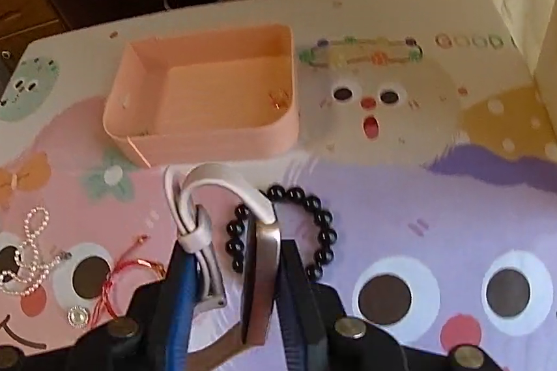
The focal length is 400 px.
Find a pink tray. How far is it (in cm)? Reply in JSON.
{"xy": [208, 94], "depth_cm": 40.5}
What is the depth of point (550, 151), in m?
0.28
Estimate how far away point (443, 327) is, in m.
0.24
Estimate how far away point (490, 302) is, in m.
0.24
